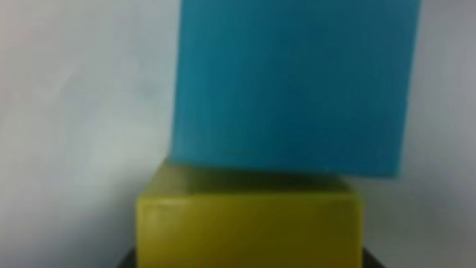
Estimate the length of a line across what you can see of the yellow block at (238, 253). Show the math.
Actual size ≈ 4.3 cm
Edges: (137, 253), (361, 253)
Size in pixels = 361 − 137 = 224 px
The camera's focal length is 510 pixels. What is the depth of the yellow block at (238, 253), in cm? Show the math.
Distance from the camera = focal length × actual size ÷ size in pixels = 510 × 4.3 ÷ 224 = 9.8 cm
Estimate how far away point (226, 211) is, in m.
0.096
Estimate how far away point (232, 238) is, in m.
0.097
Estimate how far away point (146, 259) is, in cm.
9.7
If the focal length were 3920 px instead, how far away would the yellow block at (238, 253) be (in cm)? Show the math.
Distance from the camera = focal length × actual size ÷ size in pixels = 3920 × 4.3 ÷ 224 = 75.2 cm
